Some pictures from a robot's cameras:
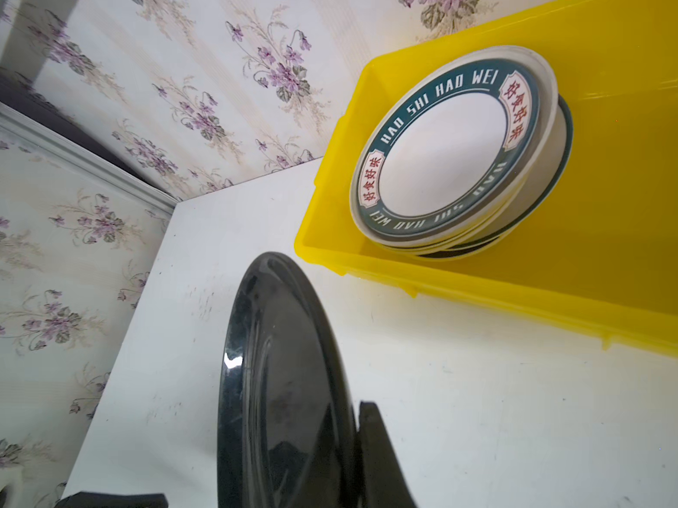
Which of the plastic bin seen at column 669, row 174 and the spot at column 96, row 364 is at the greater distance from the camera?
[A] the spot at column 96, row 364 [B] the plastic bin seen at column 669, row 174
A
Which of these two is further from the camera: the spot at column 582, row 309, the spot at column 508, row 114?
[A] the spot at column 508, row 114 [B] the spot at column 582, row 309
A
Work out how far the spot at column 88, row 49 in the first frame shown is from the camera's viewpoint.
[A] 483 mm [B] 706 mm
A
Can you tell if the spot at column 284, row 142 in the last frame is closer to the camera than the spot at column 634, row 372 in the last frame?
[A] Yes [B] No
B
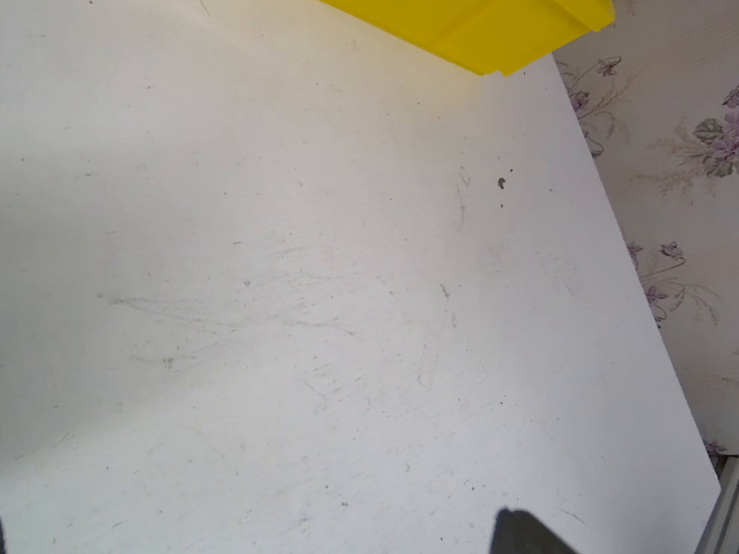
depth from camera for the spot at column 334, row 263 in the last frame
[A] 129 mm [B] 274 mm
B
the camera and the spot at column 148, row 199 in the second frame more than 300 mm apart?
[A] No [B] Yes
A
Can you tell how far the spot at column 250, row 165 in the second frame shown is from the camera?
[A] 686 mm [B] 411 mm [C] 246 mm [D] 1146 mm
C
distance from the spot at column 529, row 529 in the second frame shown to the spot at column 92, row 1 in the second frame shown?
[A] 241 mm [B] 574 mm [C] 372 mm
A
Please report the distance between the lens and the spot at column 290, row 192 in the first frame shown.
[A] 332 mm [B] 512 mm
B
